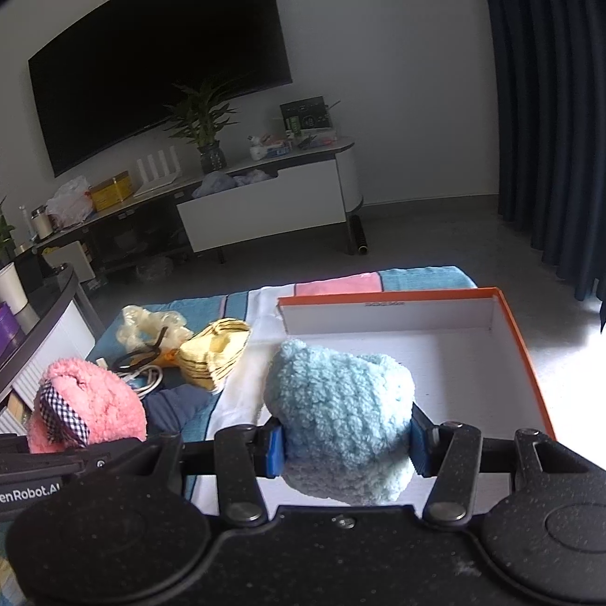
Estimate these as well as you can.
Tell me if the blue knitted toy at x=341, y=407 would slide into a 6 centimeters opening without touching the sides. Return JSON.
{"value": true}
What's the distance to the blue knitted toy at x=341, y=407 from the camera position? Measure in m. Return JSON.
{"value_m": 0.107}
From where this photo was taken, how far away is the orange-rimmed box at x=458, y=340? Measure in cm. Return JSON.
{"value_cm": 33.7}
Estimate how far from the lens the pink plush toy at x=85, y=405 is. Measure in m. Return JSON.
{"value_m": 0.117}
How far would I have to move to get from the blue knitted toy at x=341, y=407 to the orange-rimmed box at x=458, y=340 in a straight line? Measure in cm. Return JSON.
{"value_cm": 25.8}
